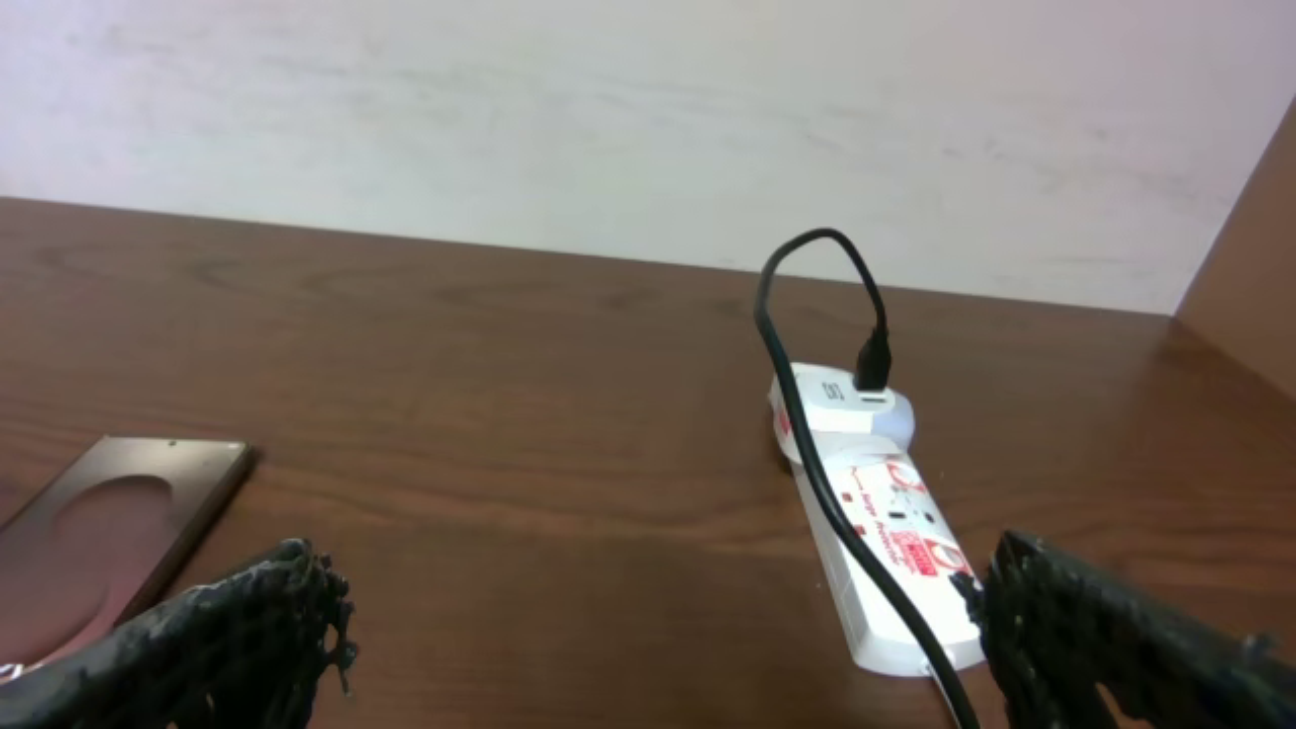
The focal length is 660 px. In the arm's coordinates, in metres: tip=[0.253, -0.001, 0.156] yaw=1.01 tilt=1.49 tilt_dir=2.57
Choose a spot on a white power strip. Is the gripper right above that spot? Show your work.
White power strip: pixel (861, 422)
Spot straight below the gripper: below the picture
Gap right in the picture: about 0.115 m
Gap up in the picture: about 0.204 m
Picture right, in the arm's axes = (cos(yaw), sin(yaw)) = (cos(1.01), sin(1.01)) = (0.532, 0.847)
Picture up, in the arm's axes = (-sin(yaw), cos(yaw)) = (-0.847, 0.532)
Move = gap right * picture right + gap up * picture up = 0.115 * (0.532, 0.847) + 0.204 * (-0.847, 0.532) = (-0.112, 0.206) m
Target = tip + move = (0.253, -0.001) + (-0.112, 0.206) = (0.141, 0.205) m
Length of the move = sqrt((-0.112)^2 + 0.206^2) = 0.234 m
Lined up (within 0.02 m)? 0.234 >= 0.02, so no
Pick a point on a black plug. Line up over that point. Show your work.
Black plug: pixel (875, 353)
Spot straight below the gripper: below the picture
Gap right in the picture: about 0.126 m
Gap up in the picture: about 0.235 m
Picture right, in the arm's axes = (cos(yaw), sin(yaw)) = (cos(1.01), sin(1.01)) = (0.532, 0.847)
Picture up, in the arm's axes = (-sin(yaw), cos(yaw)) = (-0.847, 0.532)
Move = gap right * picture right + gap up * picture up = 0.126 * (0.532, 0.847) + 0.235 * (-0.847, 0.532) = (-0.132, 0.232) m
Target = tip + move = (0.253, -0.001) + (-0.132, 0.232) = (0.121, 0.231) m
Length of the move = sqrt((-0.132)^2 + 0.232^2) = 0.267 m
Lined up before the move (within 0.02 m)? 0.267 >= 0.02, so no
